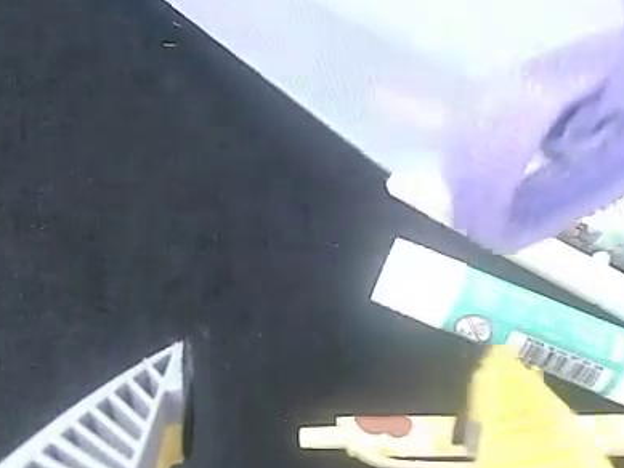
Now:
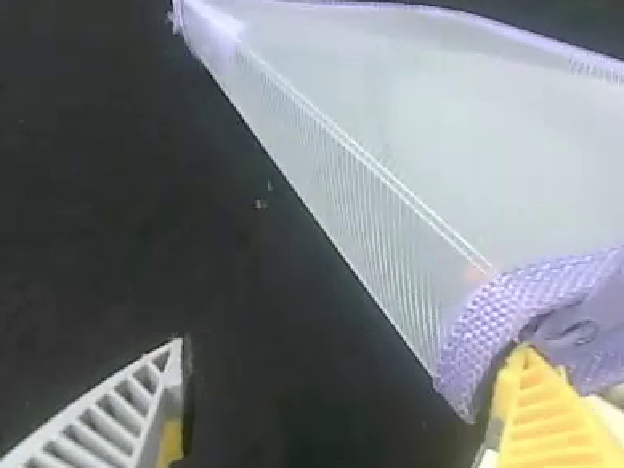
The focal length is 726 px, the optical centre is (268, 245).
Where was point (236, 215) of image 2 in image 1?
[147, 59]
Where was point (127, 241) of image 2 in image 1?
[37, 93]
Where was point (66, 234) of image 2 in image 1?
out of view
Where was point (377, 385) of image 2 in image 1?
[294, 215]
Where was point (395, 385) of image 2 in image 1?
[311, 214]
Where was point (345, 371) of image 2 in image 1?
[263, 204]
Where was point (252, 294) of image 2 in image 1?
[169, 137]
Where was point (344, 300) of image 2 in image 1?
[259, 137]
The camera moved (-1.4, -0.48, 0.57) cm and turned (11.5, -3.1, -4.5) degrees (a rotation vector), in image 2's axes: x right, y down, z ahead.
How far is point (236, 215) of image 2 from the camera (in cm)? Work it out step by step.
Match in image 1: (147, 59)
Lens distortion: small
With the camera's turn undone = (147, 59) rotated by (-11.5, 3.1, 4.5) degrees = (199, 202)
Disparity in x = 199 - 236 = -37 px
Pixels from centre = 199 - 268 = -69 px
Depth = (focal length · move right - pixels from centre · move ahead) / disparity = (726 · (-1.4) - (-69) · 0.57) / (-37) = (-1016.4 - (-39.33)) / (-37) = -977.07 / (-37) = 26.4 cm
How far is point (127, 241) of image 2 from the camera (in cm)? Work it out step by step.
Match in image 1: (37, 93)
Lens distortion: small
With the camera's turn undone = (37, 93) rotated by (-11.5, 3.1, 4.5) degrees = (91, 227)
Disparity in x = 91 - 127 = -36 px
Pixels from centre = 91 - 268 = -177 px
Depth = (focal length · move right - pixels from centre · move ahead) / disparity = (726 · (-1.4) - (-177) · 0.57) / (-36) = (-1016.4 - (-100.89)) / (-36) = -915.51 / (-36) = 25.4 cm
